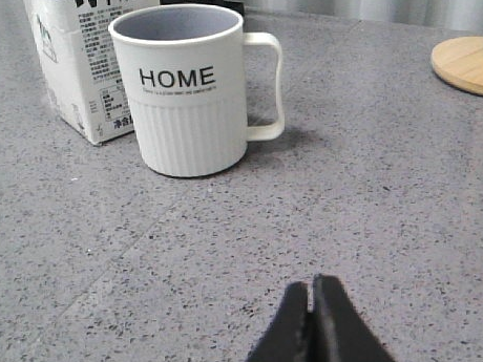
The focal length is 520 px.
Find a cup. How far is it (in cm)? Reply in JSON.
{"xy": [194, 86], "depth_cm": 31.4}
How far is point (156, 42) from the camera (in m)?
0.296
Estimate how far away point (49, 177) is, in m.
0.354
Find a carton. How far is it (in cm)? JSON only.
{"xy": [76, 37], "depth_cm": 33.9}
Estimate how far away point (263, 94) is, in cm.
47.1
